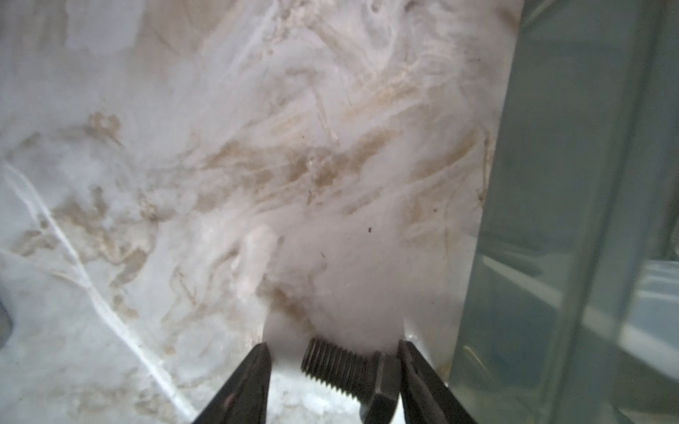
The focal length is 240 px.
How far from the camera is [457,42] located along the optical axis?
82 millimetres

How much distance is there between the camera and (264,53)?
8.3cm

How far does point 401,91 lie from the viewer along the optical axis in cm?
8.4

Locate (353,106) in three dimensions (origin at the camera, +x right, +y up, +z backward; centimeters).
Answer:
(0.6, 3.9, -8.5)

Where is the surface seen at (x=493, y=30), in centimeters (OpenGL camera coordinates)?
(5.4, 6.2, -8.1)

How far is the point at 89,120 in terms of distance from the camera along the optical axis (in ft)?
0.286

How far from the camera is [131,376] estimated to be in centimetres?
10.1

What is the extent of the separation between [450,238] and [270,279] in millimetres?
71

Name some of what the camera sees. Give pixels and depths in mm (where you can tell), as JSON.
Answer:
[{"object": "box", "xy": [551, 220]}, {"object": "table", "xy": [183, 146], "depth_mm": 88}, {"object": "black bolt", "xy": [345, 370], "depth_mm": 86}]

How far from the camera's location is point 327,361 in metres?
0.087

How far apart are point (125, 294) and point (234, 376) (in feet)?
0.195

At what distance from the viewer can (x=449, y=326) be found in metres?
0.095

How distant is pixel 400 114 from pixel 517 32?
0.046 m

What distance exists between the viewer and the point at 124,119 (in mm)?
87

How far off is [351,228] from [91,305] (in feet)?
0.360
